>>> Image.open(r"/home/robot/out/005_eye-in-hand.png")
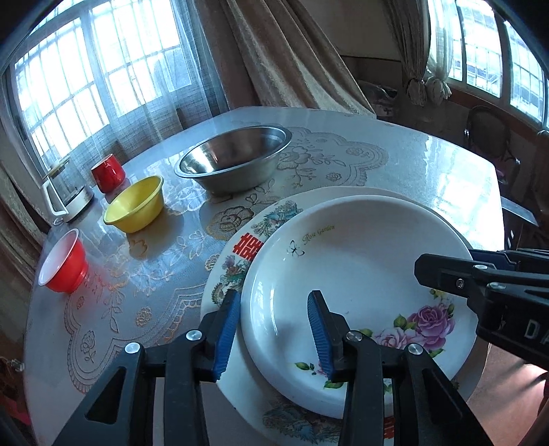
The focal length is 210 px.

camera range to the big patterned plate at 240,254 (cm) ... 15
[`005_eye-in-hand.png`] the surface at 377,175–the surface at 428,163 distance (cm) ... 12
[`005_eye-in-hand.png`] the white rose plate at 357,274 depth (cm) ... 14
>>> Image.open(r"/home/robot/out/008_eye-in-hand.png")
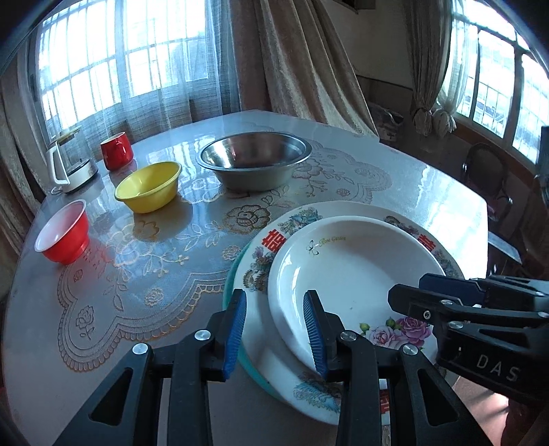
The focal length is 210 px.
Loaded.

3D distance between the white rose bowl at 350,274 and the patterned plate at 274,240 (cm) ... 7
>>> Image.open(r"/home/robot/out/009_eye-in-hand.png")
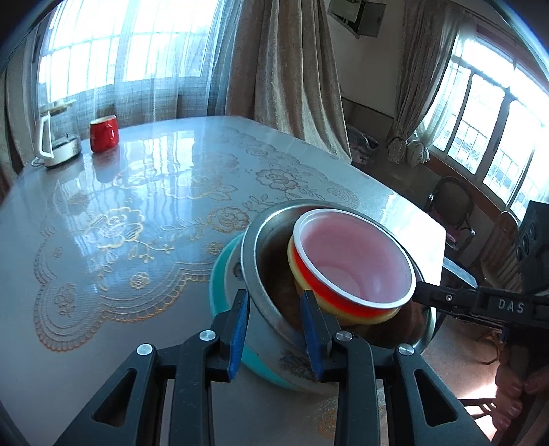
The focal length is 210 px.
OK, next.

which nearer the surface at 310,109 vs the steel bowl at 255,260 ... steel bowl at 255,260
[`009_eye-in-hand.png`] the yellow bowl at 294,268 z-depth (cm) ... 14
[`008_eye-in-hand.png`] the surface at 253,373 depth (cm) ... 11
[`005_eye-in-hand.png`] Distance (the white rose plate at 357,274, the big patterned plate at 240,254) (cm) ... 9
